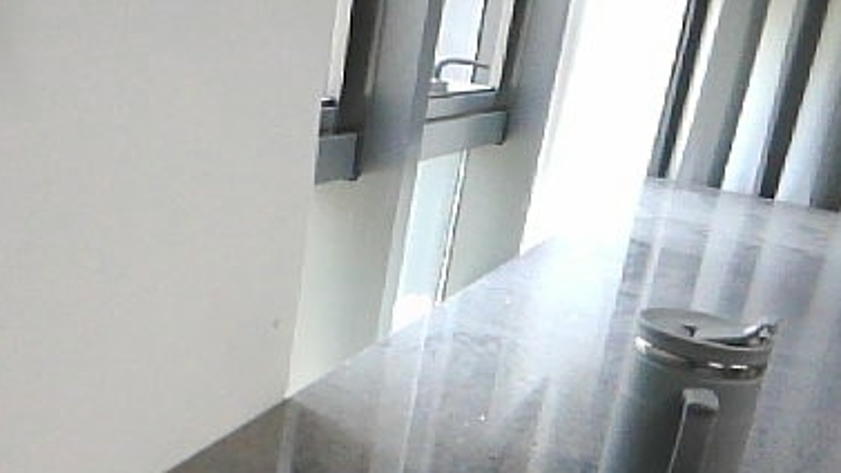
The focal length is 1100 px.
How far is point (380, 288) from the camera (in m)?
1.68
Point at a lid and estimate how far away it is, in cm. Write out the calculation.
Position in the image: (690, 333)
Edge pixels: (638, 328), (770, 347)
Apparent size = sqrt((770 - 638)**2 + (347 - 328)**2) = 133 px
Actual size ~ 8.0 cm
Depth = focal length * actual size / apparent size = 1100 * 8.0 / 133 = 66.2 cm
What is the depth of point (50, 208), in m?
0.49
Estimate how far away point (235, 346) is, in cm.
70.1
